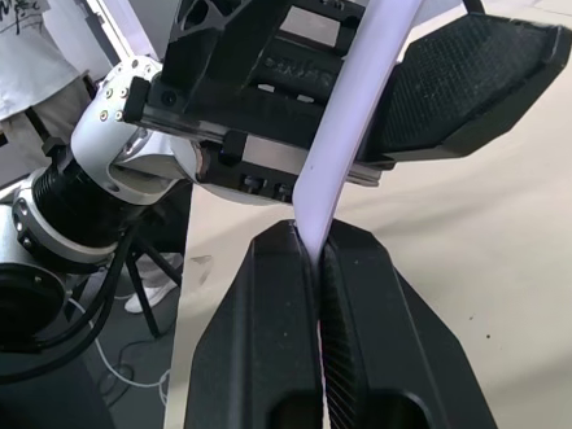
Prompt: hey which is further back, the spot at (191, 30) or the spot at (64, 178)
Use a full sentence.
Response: Comparing the spot at (191, 30) with the spot at (64, 178), the object at greater depth is the spot at (64, 178).

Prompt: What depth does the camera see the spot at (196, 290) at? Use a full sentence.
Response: The distance between the lens and the spot at (196, 290) is 356 millimetres.

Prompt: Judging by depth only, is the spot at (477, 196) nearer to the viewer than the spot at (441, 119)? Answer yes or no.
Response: no

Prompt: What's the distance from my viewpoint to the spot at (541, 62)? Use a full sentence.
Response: In camera coordinates, the spot at (541, 62) has a depth of 78 millimetres.

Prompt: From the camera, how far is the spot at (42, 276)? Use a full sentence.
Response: The spot at (42, 276) has a depth from the camera of 286 millimetres.

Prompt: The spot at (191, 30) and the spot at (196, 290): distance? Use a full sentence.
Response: Between the spot at (191, 30) and the spot at (196, 290), the distance is 270 millimetres.

